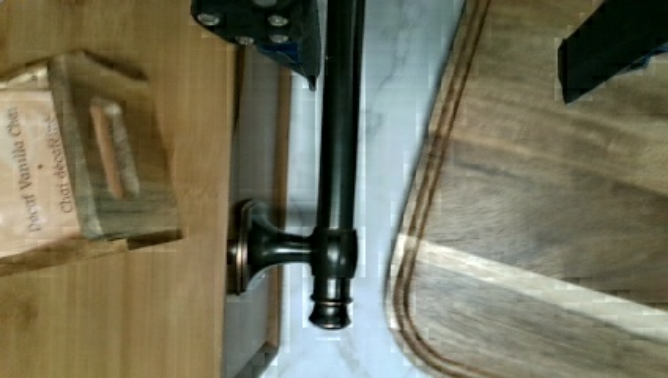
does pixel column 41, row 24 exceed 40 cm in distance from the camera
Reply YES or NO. NO
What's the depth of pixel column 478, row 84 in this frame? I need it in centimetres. 32.4 cm
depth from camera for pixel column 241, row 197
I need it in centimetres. 25.5 cm
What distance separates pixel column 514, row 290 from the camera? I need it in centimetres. 32.1 cm
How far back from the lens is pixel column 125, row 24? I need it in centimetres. 23.2 cm
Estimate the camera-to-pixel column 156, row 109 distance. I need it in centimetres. 23.0 cm
